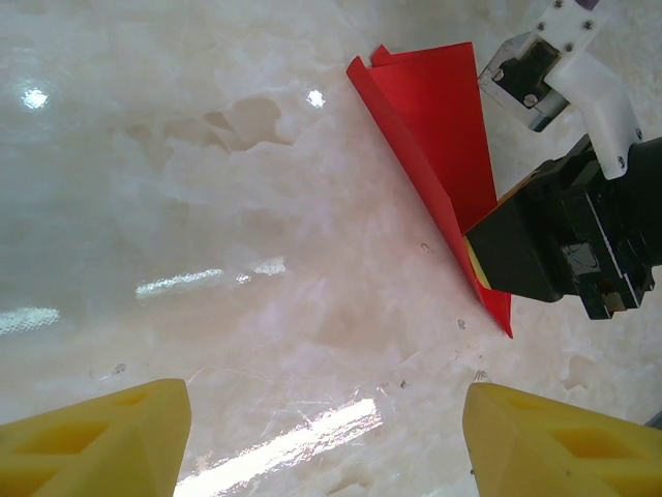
How far from the camera would you say the surface at (575,224) is? (Unit: centimetres) Just the number.
16.4
Has the surface at (547,88) got more than 38 centimeters of space between it and the camera? (yes/no)
No.
How far off is the surface at (365,77) from the surface at (547,88)? (Unit: centimetres) Just the number.
10.2
Compute the depth difference, the surface at (365,77) minus the surface at (188,72). (Unit: centimetres) Just the number.
4.1
Camera-to-surface at (462,104) range? (Unit: centimetres) Just the number.
26.7
I need to know: is the surface at (253,293) nearer the camera than the surface at (119,294) is? (yes/no)
No.
Quick check: how far is the surface at (253,293) from the surface at (462,104)? (Unit: centimetres) Just the number.
18.5
